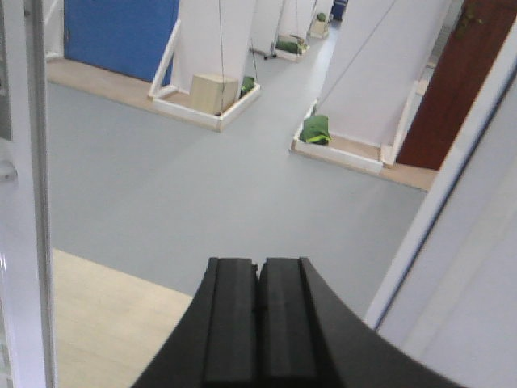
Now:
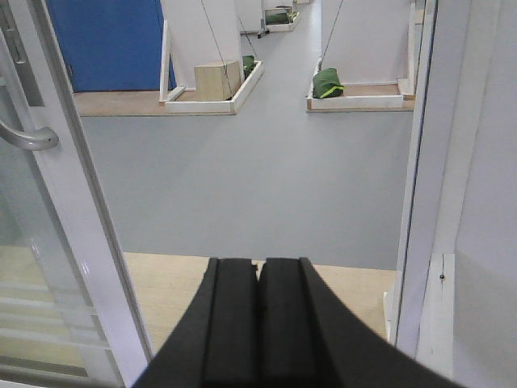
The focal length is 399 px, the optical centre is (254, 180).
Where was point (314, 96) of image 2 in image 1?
[300, 138]
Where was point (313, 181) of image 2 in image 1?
[275, 227]
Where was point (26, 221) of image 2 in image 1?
out of view
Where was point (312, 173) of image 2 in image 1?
[277, 218]
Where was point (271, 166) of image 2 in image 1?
[239, 199]
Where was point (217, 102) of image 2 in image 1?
[206, 114]
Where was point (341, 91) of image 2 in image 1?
[326, 141]
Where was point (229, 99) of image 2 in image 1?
[218, 114]
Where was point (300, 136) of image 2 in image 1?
[276, 175]
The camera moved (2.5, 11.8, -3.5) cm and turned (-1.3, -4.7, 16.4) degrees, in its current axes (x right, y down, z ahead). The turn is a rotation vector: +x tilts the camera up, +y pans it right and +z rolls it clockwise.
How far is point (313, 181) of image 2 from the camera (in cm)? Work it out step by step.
In image 1: (275, 227)
Lens distortion: small
With the camera's turn undone = (275, 227) rotated by (1.3, 4.7, -16.4) degrees = (319, 206)
Disparity in y = 206 - 181 = 25 px
Pixels from centre = 206 - 180 = 26 px
Depth = (focal length * move down - pixels from centre * move ahead) / disparity = (399 * 11.8 - 26 * (-3.5)) / 25 = (4708.2 - (-91)) / 25 = 4799.2 / 25 = 192.0 cm
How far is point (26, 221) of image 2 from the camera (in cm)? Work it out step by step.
In image 1: out of view, so can't triangulate
Depth ~ 71.8 cm
